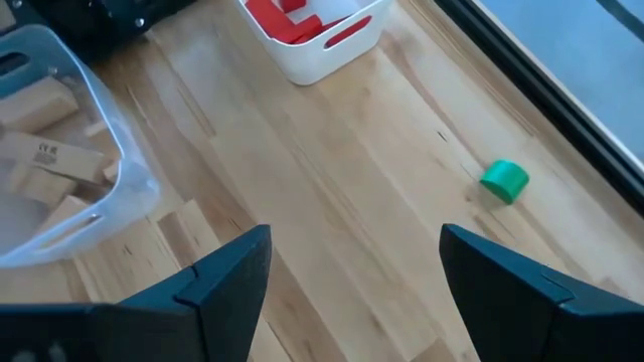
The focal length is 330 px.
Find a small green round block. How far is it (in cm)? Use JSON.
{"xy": [506, 179], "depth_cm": 32.2}
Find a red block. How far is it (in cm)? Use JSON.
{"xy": [274, 20], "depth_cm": 36.3}
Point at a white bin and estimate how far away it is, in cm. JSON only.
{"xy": [307, 60], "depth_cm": 32.5}
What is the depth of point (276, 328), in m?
0.307
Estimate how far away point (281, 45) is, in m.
0.300
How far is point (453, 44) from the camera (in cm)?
38.4
